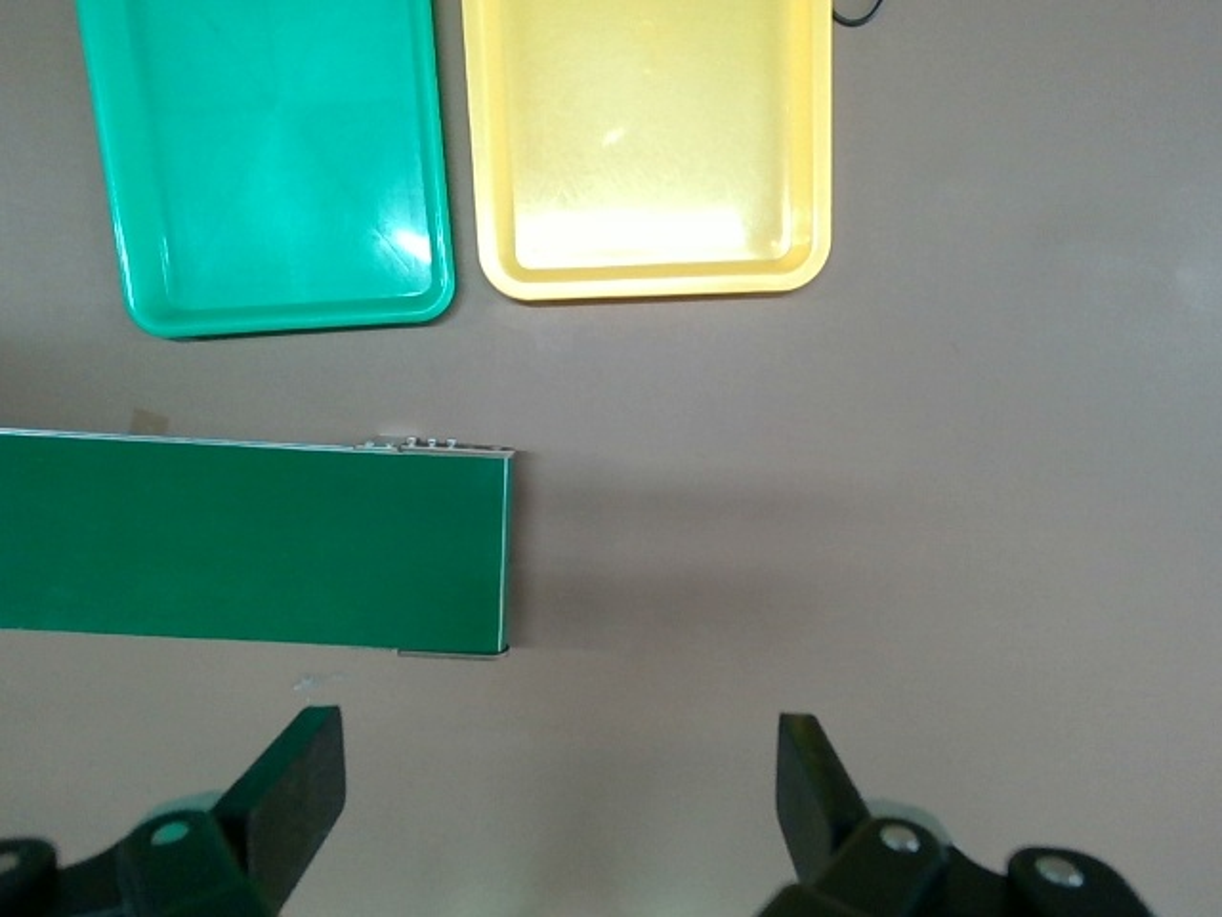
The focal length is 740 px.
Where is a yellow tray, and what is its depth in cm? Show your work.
Location: (652, 134)
Opposite edges: (472, 149), (829, 149)
Size in the image = 829 - 472 = 357 px
True size ≈ 26.5 cm
Distance from the camera = focal length × true size / size in the image = 740 × 26.5 / 357 = 54.9 cm
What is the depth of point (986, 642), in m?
0.629
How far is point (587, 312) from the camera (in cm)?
58.4
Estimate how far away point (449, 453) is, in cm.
53.5
